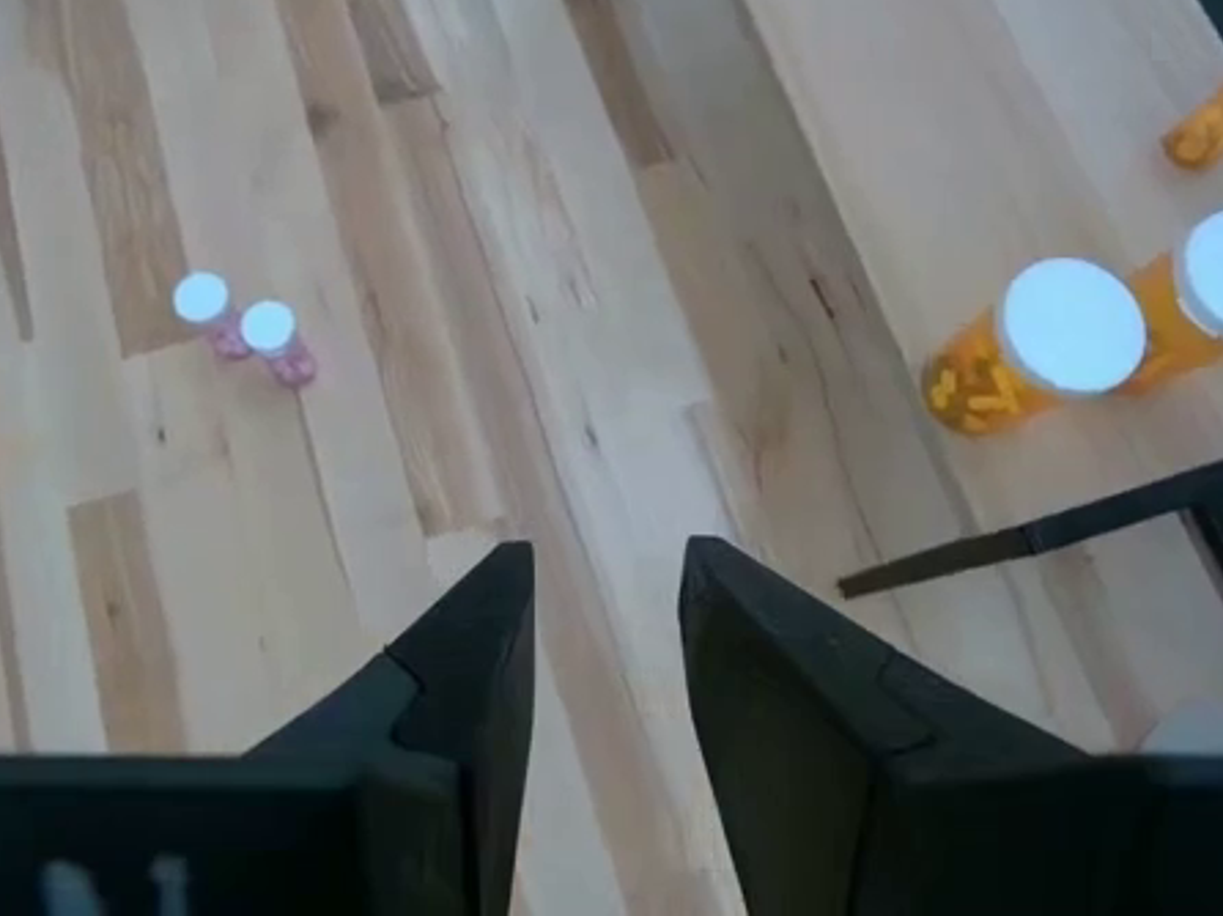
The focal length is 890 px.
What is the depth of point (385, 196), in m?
0.523
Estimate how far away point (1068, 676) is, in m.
0.454
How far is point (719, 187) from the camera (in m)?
0.529
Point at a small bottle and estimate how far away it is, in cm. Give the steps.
Location: (1048, 352)
Edges: (922, 381), (1136, 304)
Size in the image = √((1136 − 922)² + (381 − 304)²) = 227 px
Actual size ≈ 7.5 cm
Distance = focal length × actual size / size in the image = 890 × 7.5 / 227 = 29.4 cm
